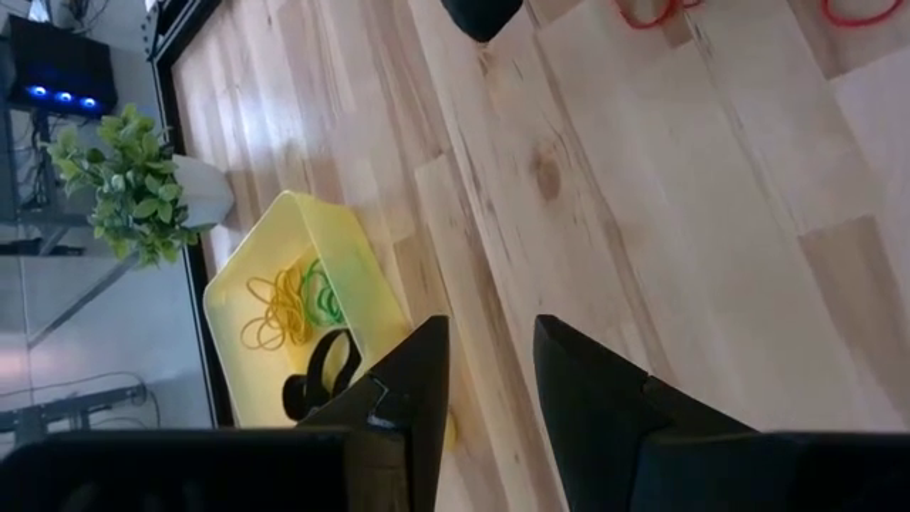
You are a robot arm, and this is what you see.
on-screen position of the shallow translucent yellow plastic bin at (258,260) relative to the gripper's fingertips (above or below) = Above.
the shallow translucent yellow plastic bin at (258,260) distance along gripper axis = 33 centimetres.
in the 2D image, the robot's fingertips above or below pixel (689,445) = Above.
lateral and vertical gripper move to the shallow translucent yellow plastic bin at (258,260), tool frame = 21 centimetres to the left / 10 centimetres down.
